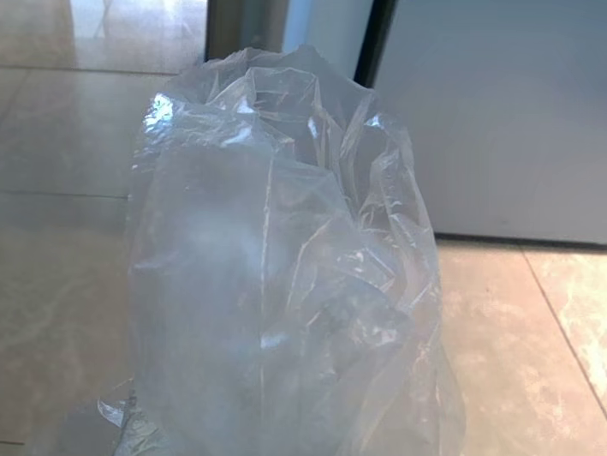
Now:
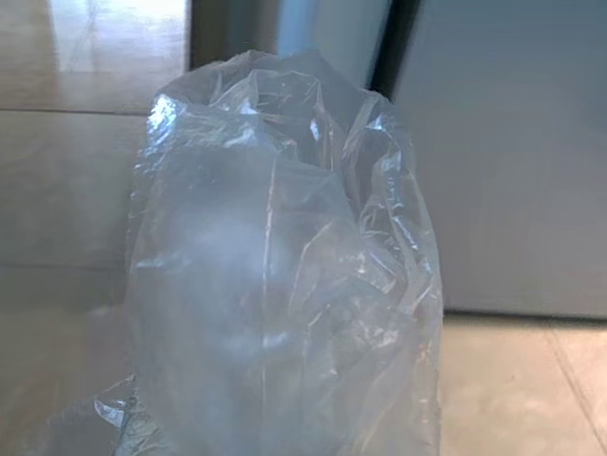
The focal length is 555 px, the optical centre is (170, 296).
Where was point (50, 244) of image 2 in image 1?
[86, 178]
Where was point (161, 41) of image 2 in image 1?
[181, 12]
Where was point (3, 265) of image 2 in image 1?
[46, 193]
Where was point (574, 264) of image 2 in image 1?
[544, 190]
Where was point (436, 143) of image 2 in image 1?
[425, 73]
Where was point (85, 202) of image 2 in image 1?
[115, 145]
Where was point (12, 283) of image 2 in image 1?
[54, 207]
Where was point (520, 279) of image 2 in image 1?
[499, 204]
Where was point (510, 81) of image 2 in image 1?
[486, 18]
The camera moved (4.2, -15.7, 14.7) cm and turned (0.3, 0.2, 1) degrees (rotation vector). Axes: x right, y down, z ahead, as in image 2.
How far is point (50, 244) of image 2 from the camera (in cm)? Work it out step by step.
In image 1: (86, 178)
Lens distortion: small
Without the rotation = (86, 178) rotated by (-0.3, -0.2, -1) degrees = (82, 182)
Shift in y = 182 - 244 = -62 px
Pixels from centre = 182 - 296 = -114 px
Depth = (focal length * move down - pixels from centre * move ahead) / shift = (555 * (-15.7) - (-114) * 14.7) / (-62) = (-8713.5 - (-1675.8)) / (-62) = -7037.7 / (-62) = 113.5 cm
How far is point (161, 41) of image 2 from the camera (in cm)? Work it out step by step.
In image 1: (181, 12)
Lens distortion: small
Without the rotation = (181, 12) rotated by (-0.3, -0.2, -1) degrees = (174, 16)
Shift in y = 16 - 41 = -25 px
Pixels from centre = 16 - 296 = -280 px
Depth = (focal length * move down - pixels from centre * move ahead) / shift = (555 * (-15.7) - (-280) * 14.7) / (-25) = (-8713.5 - (-4116)) / (-25) = -4597.5 / (-25) = 183.9 cm
